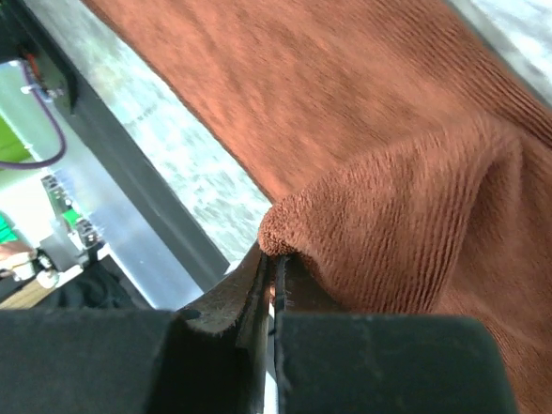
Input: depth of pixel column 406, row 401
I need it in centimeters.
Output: 2.9 cm
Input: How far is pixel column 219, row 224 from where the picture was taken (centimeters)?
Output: 31.3 cm
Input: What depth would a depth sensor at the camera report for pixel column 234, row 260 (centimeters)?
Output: 33.4 cm
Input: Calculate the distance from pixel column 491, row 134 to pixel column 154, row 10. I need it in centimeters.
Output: 17.9 cm
